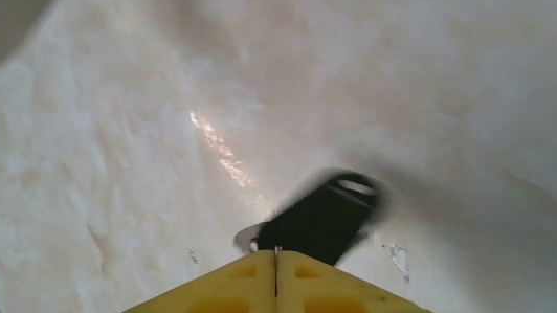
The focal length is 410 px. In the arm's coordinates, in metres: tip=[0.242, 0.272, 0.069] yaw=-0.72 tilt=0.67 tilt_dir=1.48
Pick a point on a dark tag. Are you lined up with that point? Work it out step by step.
Dark tag: pixel (322, 218)
Spot straight below the gripper: (344, 229)
Gap right in the picture ≈ -0.008 m
Gap up in the picture ≈ 0.003 m
Picture right, in the arm's axes = (cos(yaw), sin(yaw)) = (cos(-0.72), sin(-0.72)) = (0.752, -0.659)
Picture up, in the arm's axes = (-sin(yaw), cos(yaw)) = (0.659, 0.752)
Move = gap right * picture right + gap up * picture up = -0.008 * (0.752, -0.659) + 0.003 * (0.659, 0.752) = (-0.004, 0.008) m
Goal = tip + move = (0.242, 0.272) + (-0.004, 0.008) = (0.238, 0.280) m
Length of the move = sqrt((-0.004)^2 + 0.008^2) = 0.009 m
Lined up (within 0.02 m)? 0.009 < 0.02, so yes
